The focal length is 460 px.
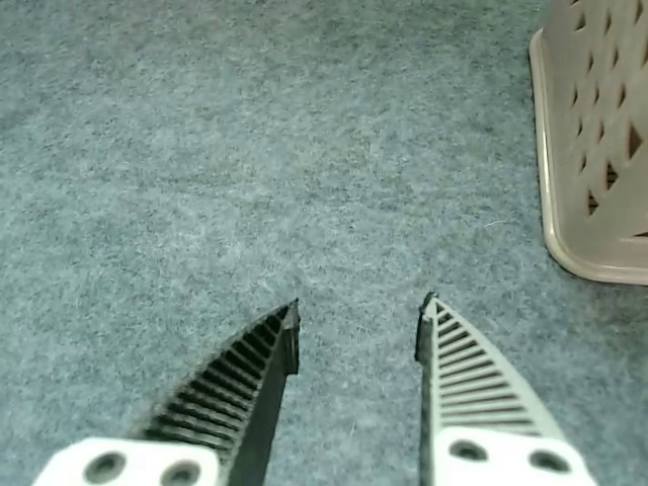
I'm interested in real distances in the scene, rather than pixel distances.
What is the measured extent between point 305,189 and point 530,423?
14.6 centimetres

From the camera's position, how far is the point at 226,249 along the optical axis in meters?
0.200

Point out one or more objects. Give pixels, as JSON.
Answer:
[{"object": "basket", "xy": [597, 152]}]

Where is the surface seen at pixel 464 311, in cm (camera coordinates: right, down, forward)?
(5.3, 2.6, 17.4)

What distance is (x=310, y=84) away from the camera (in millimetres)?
242

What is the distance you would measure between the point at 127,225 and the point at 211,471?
165 mm

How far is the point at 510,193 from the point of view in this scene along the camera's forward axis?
0.196 metres

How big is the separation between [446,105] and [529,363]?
0.126 meters

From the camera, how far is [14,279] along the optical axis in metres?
0.206

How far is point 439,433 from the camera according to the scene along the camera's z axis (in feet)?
0.256

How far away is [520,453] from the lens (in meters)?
0.073

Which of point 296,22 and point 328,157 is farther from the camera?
point 296,22

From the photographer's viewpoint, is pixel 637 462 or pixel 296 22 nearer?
pixel 637 462

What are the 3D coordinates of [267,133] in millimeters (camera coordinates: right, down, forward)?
(-28, -55, 229)

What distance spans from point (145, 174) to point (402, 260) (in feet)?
0.435

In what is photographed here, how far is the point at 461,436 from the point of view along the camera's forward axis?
0.077 m

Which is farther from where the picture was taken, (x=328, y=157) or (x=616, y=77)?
(x=328, y=157)

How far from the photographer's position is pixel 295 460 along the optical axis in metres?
0.156
